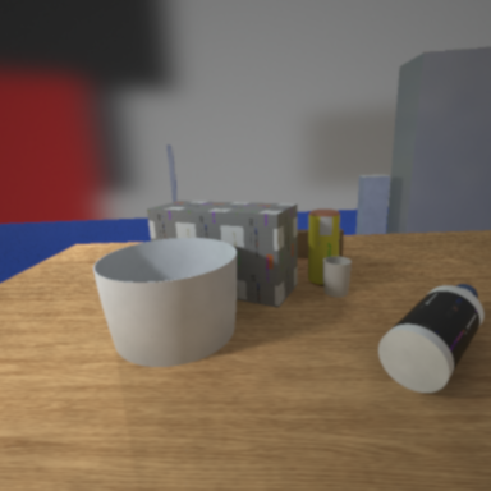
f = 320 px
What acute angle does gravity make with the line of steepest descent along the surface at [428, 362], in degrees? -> About 0°.
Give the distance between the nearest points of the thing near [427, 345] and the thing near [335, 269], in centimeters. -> About 11.9 centimetres.
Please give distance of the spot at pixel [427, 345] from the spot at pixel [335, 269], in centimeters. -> About 22.4 centimetres.
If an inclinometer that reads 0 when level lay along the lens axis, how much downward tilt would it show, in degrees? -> About 16°.
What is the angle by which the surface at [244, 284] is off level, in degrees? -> About 90°.
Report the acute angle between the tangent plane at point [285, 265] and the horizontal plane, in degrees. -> About 90°.
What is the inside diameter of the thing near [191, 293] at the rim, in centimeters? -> About 18.4 centimetres.
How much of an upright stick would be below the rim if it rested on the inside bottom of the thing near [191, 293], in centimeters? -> About 10.9 centimetres.
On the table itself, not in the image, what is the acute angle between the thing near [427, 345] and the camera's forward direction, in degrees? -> About 46°.
